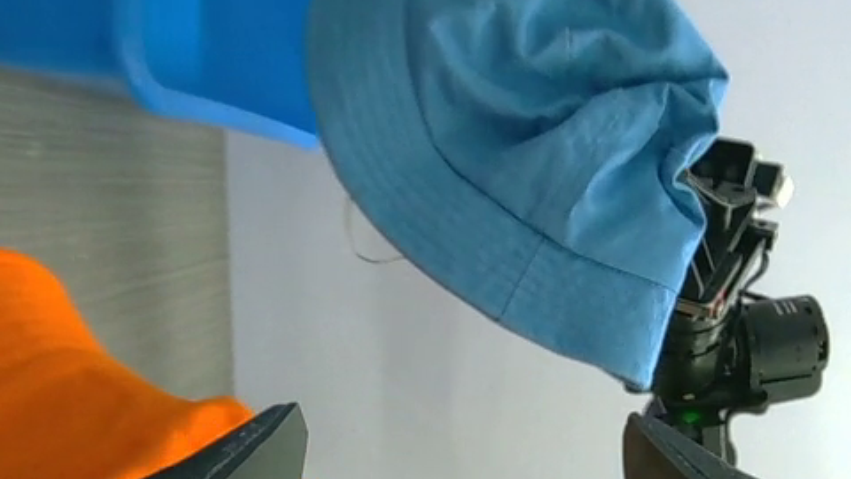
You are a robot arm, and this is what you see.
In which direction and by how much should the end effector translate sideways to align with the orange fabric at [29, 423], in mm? Left by 150 mm.
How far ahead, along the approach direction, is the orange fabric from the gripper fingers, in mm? 46 mm.
